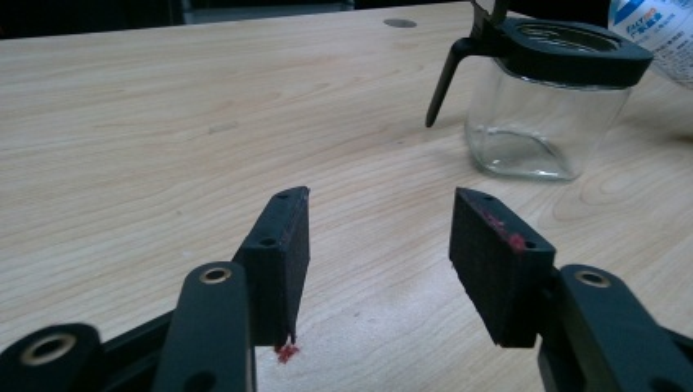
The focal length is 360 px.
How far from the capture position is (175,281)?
0.671ft

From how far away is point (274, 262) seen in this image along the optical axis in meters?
0.078

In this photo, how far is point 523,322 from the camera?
0.075 m

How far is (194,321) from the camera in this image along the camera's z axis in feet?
0.197

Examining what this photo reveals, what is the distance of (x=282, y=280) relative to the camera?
0.259ft
